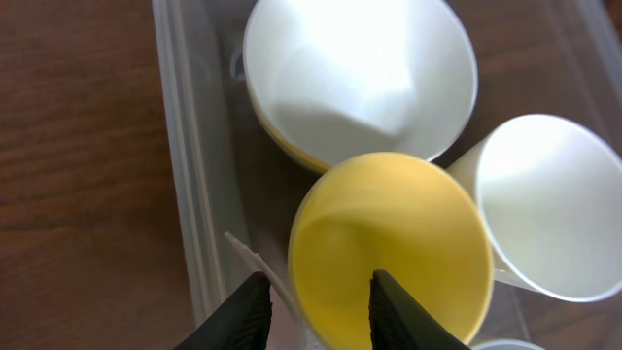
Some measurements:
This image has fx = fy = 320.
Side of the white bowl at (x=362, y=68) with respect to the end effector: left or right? Right
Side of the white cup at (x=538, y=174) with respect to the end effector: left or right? Right
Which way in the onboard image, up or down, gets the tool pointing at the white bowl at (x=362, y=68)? Up
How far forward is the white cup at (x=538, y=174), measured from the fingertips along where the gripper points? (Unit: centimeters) 7.4 centimetres
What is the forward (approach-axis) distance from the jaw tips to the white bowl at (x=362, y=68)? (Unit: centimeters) 14.5 centimetres
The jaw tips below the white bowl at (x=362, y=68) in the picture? Yes
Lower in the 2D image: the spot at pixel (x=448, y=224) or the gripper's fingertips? The gripper's fingertips
